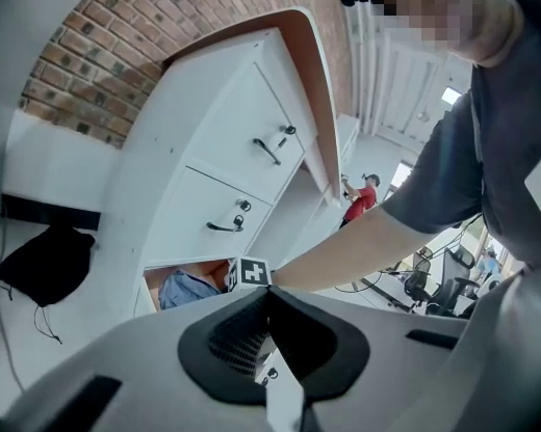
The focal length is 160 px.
Query: Distance, point (x=362, y=146) to point (x=182, y=171), in centimetres? Number only.
Result: 365.1
Query: Does point (x=327, y=187) or point (x=207, y=80) sit farther from the camera?
Result: point (x=327, y=187)
Query: Okay, point (x=182, y=171) versus point (x=362, y=146): which one's closer to the camera?
Result: point (x=182, y=171)
